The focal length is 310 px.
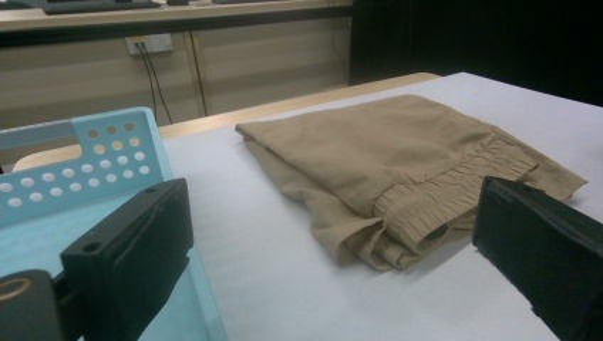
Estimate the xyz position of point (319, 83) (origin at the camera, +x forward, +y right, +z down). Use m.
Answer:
(1.769, 0.100, -0.501)

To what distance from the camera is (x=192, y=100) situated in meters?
1.469

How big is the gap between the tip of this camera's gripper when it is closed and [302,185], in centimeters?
18.1

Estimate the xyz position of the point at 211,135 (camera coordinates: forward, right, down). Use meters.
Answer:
(0.430, -0.126, -0.049)

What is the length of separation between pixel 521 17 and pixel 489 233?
53.13 inches

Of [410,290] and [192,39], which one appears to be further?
[192,39]

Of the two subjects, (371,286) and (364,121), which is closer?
(371,286)

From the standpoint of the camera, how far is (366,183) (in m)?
0.259

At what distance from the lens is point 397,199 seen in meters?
0.244

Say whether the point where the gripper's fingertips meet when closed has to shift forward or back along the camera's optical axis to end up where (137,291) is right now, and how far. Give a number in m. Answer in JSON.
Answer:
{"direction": "back", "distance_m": 0.047}

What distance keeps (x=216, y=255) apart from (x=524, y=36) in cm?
131.1

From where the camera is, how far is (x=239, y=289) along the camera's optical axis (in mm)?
218

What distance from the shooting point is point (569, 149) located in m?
0.380

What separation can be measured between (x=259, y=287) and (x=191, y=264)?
0.103m

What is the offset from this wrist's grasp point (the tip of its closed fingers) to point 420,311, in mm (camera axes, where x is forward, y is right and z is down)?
(88, 68, 86)

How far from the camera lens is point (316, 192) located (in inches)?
10.64

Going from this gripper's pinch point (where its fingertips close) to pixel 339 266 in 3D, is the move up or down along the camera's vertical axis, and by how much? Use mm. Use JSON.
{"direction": "down", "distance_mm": 66}

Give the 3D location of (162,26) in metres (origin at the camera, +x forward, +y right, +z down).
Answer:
(0.937, -0.425, -0.441)

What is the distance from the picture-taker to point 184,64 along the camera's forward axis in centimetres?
138.5

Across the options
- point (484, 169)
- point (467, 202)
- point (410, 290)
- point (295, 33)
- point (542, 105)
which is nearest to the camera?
point (410, 290)

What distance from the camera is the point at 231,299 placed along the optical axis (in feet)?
0.694

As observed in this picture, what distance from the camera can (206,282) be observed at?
0.399 feet

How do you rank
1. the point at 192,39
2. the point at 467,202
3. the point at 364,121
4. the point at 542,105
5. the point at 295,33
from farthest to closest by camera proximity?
1. the point at 295,33
2. the point at 192,39
3. the point at 542,105
4. the point at 364,121
5. the point at 467,202

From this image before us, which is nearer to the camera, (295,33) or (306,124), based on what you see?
(306,124)

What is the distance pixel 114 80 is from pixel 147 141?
1.188 meters

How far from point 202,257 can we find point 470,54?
4.628ft

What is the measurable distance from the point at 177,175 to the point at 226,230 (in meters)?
0.117
